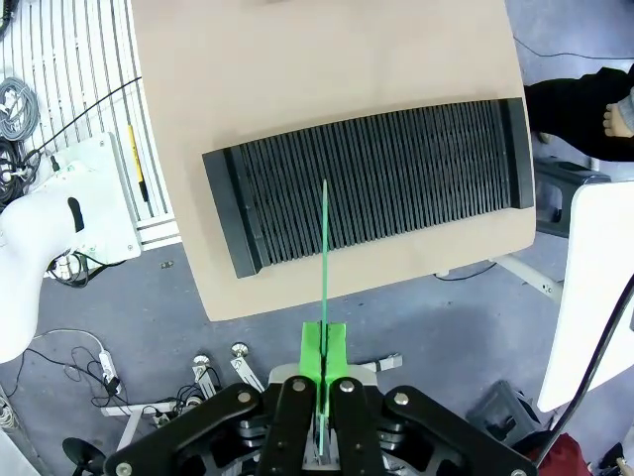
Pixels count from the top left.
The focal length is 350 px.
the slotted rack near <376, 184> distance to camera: 50 cm
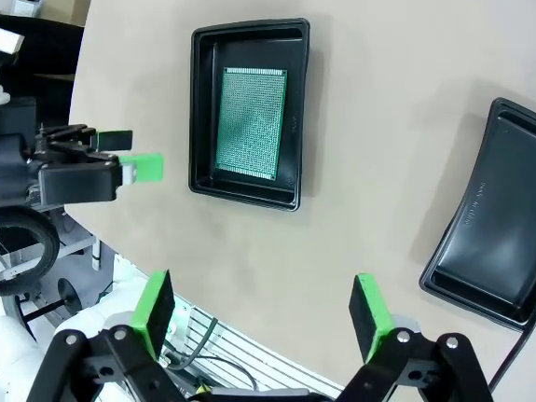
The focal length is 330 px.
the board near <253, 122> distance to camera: 36 cm
